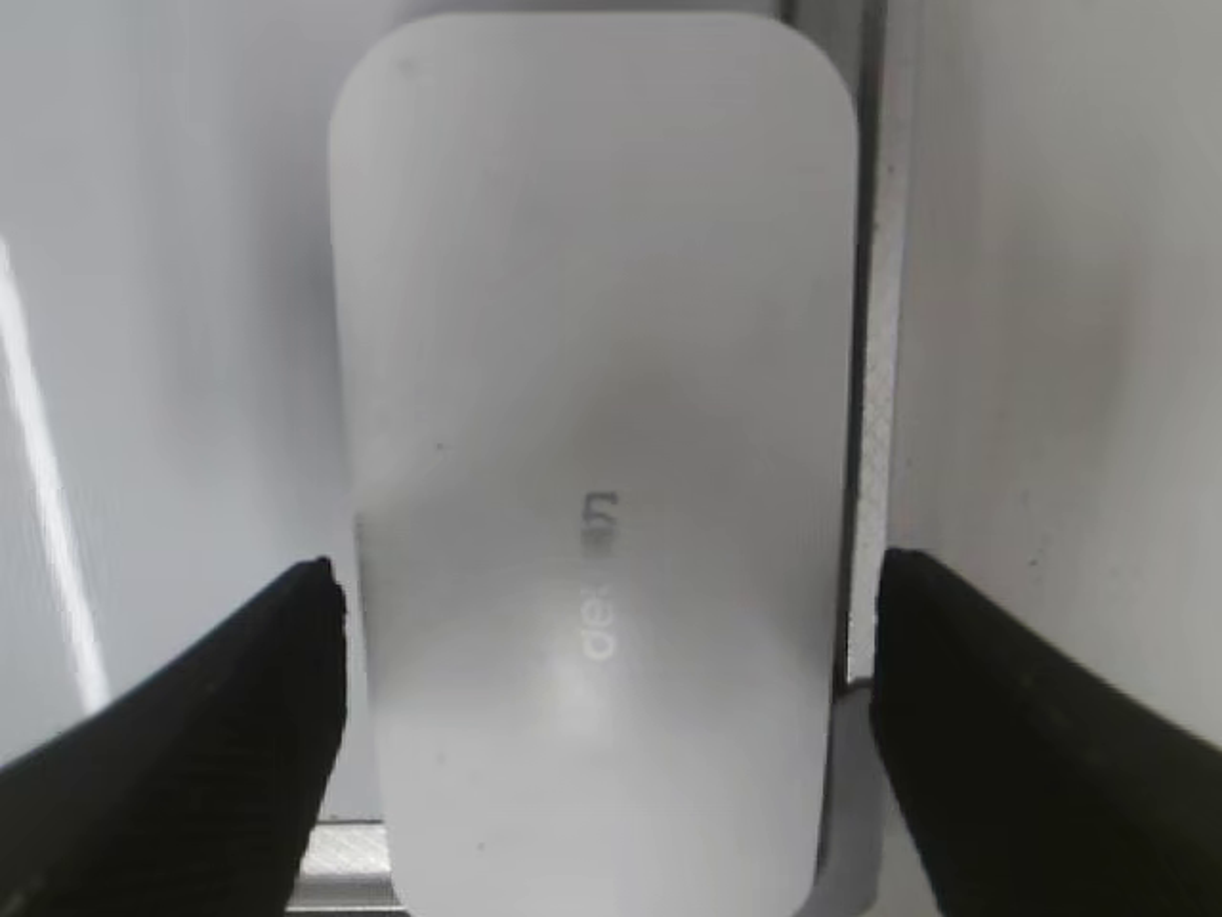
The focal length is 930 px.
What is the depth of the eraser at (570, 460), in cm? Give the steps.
True size ≈ 6.1 cm
Endpoints: (354, 469), (849, 449)
Size in pixels = √((849 − 354)² + (469 − 449)²) = 495 px
Distance = focal length × true size / size in pixels = 930 × 6.1 / 495 = 11.5 cm
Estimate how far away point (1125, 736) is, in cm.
7.9
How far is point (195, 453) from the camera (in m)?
0.147
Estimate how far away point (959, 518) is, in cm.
15.8
